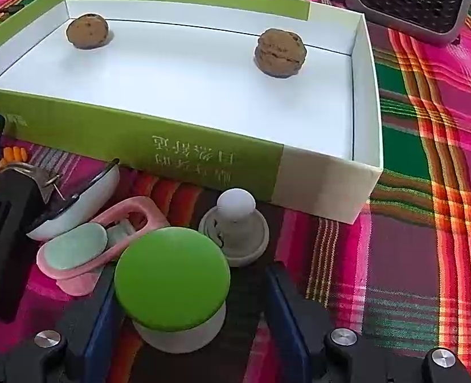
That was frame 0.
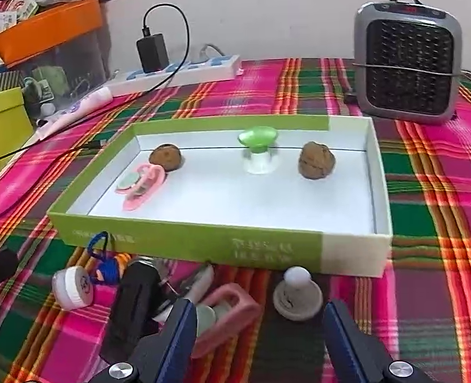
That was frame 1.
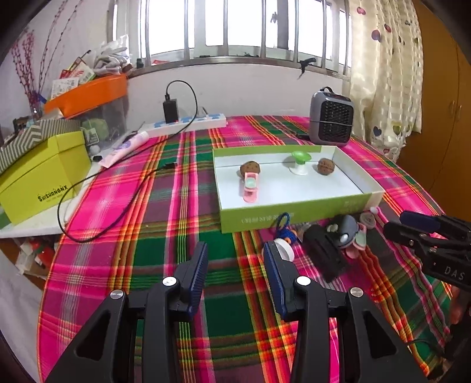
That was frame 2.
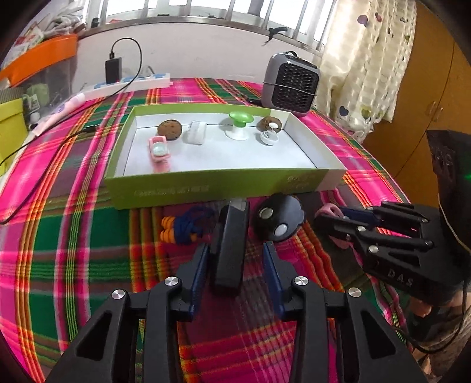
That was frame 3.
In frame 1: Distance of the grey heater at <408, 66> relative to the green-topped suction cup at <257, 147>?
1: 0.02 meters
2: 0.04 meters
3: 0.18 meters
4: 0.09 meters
3
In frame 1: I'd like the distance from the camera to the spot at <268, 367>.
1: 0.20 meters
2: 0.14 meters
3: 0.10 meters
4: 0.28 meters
2
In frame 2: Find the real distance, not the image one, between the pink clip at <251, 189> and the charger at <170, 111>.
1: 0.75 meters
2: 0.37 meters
2
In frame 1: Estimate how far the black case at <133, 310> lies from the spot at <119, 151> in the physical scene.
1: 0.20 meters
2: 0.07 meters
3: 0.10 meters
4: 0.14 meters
1
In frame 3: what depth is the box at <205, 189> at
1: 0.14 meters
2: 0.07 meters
1
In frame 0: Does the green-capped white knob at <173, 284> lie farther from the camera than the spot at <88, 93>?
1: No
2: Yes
1
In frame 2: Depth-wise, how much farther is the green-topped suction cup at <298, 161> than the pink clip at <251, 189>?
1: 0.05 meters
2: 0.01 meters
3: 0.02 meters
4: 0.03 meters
1
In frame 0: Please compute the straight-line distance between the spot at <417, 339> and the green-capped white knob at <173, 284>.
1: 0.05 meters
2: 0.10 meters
2
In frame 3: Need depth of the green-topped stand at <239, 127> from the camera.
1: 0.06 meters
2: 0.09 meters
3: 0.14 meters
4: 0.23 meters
4
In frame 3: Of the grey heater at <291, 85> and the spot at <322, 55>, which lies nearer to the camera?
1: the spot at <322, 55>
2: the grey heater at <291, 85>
2
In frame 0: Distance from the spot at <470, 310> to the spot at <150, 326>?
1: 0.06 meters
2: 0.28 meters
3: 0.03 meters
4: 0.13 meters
4
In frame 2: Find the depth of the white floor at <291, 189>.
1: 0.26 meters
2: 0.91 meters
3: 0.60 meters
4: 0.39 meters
1
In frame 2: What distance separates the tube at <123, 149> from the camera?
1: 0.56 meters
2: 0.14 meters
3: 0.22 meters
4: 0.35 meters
4
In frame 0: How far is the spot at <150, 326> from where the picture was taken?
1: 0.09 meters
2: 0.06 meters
1
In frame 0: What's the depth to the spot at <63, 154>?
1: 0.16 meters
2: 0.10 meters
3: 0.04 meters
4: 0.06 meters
1
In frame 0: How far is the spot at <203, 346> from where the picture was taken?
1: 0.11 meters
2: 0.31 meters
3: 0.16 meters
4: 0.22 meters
1
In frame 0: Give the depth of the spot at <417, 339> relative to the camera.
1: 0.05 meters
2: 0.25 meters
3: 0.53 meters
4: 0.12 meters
4
